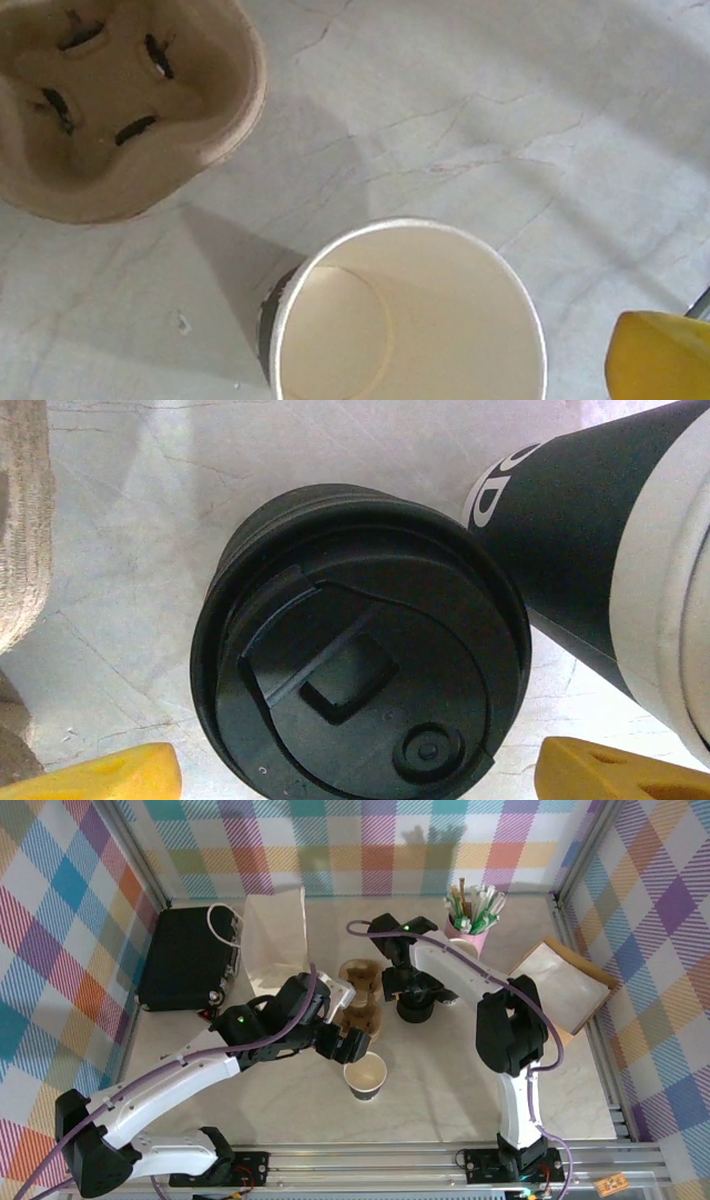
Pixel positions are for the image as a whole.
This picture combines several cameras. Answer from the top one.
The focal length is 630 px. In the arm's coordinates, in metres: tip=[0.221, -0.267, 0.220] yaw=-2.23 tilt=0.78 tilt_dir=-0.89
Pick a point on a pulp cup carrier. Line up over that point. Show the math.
Pulp cup carrier: pixel (89, 71)
Going straight down, the gripper lands at: (191, 324)
Offset right in the picture ≈ -0.050 m
Offset up in the picture ≈ 0.103 m
Picture right, in the arm's axes = (cos(yaw), sin(yaw)) = (cos(-2.23), sin(-2.23)) = (-0.612, -0.790)
Picture up, in the arm's axes = (-sin(yaw), cos(yaw)) = (0.790, -0.612)
Move = offset right × picture right + offset up × picture up = -0.050 × (-0.612, -0.790) + 0.103 × (0.790, -0.612) = (0.112, -0.024) m
Target = tip + move = (0.221, -0.267) + (0.112, -0.024) = (0.333, -0.291) m
Length of the move = √(0.112² + (-0.024)²) = 0.115 m
Lined up to begin with (within 0.02 m)? 0.115 ≥ 0.02, so no
